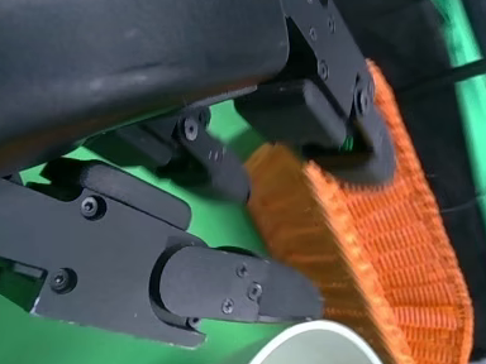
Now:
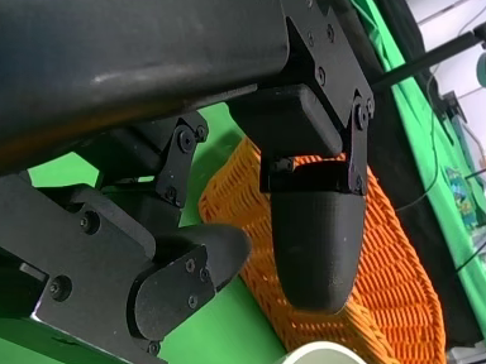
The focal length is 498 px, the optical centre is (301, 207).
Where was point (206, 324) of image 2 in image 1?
hidden
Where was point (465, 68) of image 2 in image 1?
out of view
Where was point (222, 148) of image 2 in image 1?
hidden
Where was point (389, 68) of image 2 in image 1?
[459, 64]
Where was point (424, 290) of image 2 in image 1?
[457, 293]
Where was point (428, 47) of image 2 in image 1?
out of view
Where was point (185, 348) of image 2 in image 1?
hidden
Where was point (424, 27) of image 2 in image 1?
out of view
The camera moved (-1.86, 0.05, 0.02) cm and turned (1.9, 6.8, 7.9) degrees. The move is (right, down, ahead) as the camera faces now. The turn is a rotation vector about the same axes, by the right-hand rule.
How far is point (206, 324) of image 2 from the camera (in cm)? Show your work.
Match in image 1: hidden, so can't triangulate
Estimated depth ≈ 32.7 cm
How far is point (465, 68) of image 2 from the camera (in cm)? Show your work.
Match in image 1: out of view, so can't triangulate
Estimated depth ≈ 187.0 cm
